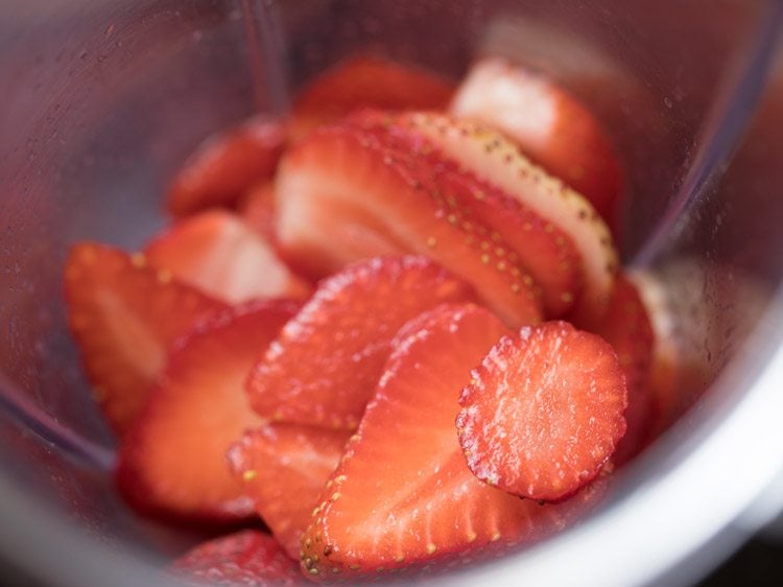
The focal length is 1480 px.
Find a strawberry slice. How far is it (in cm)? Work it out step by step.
Pixel: (421, 466)
Opposite edges: (381, 574), (471, 305)
Span in the image = sqrt((471 - 381)**2 + (574 - 305)**2) = 284 px
True span ~ 3.6 cm
Distance = focal length * true span / span in the image = 1480 * 3.6 / 284 = 18.8 cm
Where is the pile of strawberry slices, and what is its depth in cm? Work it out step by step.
Pixel: (374, 328)
Opposite edges: (119, 449), (616, 215)
Span in the image = sqrt((616 - 119)**2 + (449 - 215)**2) = 549 px
True span ~ 7.7 cm
Distance = focal length * true span / span in the image = 1480 * 7.7 / 549 = 20.8 cm
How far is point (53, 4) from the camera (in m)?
0.22
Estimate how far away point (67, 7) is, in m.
0.22
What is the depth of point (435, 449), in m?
0.19
